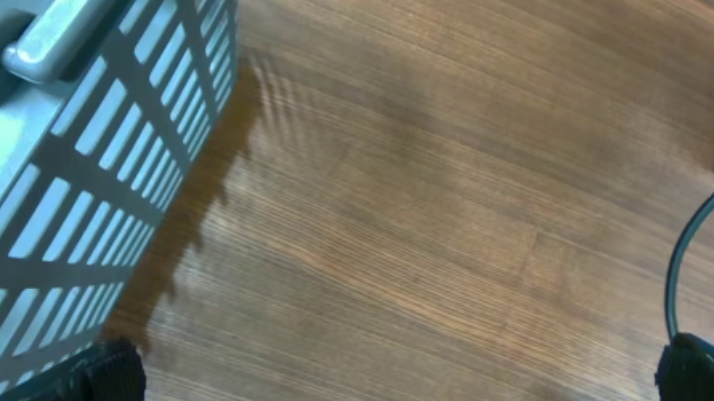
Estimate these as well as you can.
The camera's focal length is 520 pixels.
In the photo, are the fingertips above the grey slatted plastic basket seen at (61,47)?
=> No
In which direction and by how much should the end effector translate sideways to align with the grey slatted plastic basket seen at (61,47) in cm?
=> 7.6 cm to the left
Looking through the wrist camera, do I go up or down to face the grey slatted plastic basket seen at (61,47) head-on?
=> Up
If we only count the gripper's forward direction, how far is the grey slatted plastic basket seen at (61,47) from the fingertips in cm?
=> 4.6 cm
